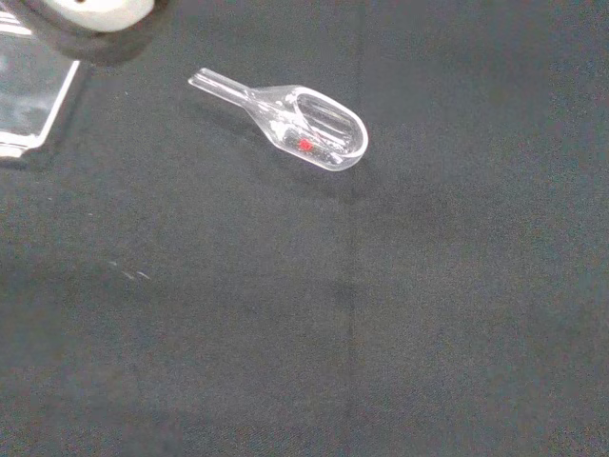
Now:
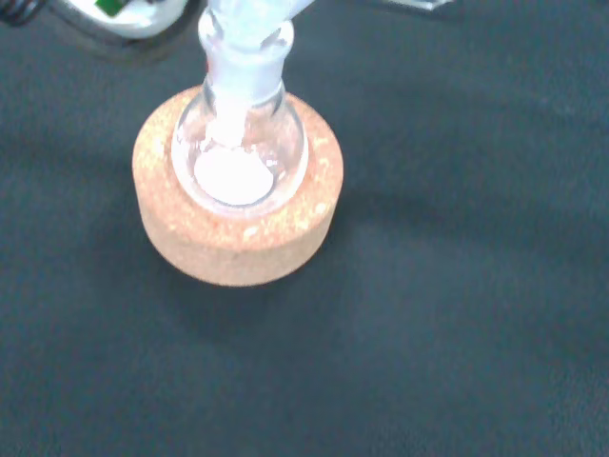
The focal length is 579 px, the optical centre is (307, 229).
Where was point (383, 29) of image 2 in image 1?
out of view
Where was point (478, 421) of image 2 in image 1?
out of view
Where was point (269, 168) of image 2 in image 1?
out of view
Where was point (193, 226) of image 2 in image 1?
out of view
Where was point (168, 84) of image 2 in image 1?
out of view
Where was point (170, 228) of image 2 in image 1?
out of view
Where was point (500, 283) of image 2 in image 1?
out of view
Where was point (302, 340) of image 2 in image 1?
out of view
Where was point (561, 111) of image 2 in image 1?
[130, 271]
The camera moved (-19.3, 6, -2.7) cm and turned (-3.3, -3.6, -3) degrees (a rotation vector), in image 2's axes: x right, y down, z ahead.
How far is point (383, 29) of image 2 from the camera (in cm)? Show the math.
Same point in image 1: out of view, so can't triangulate
Depth by eye ≈ 31.2 cm
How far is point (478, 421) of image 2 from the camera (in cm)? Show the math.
Same point in image 1: out of view, so can't triangulate
Depth by eye ≈ 21.0 cm
